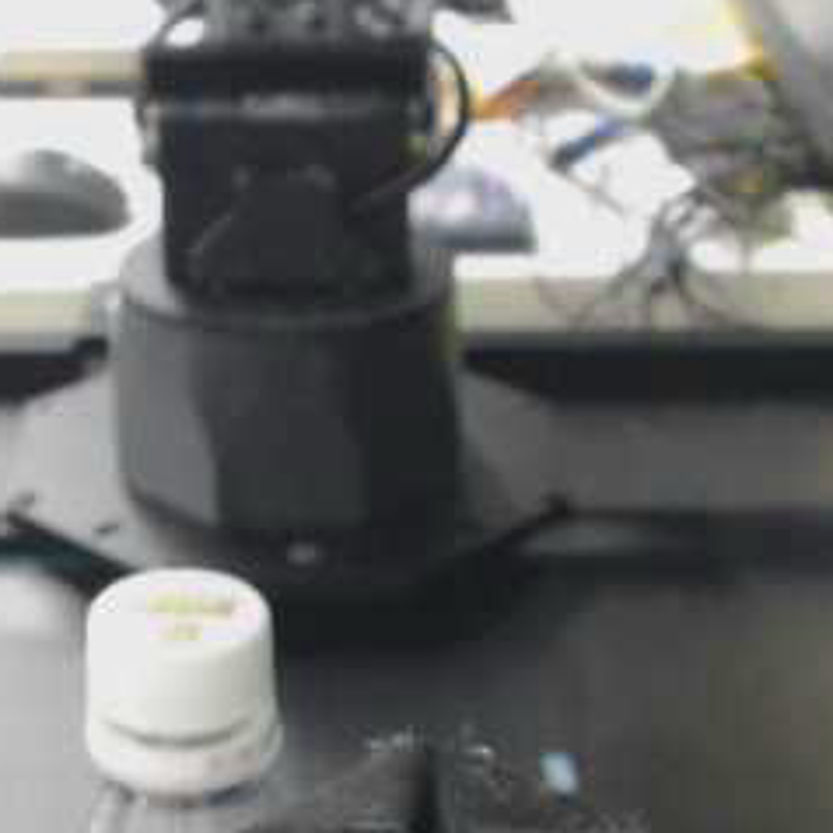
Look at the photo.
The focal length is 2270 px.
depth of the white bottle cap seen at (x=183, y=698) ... 36.9 cm
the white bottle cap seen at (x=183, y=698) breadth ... 3.1 cm
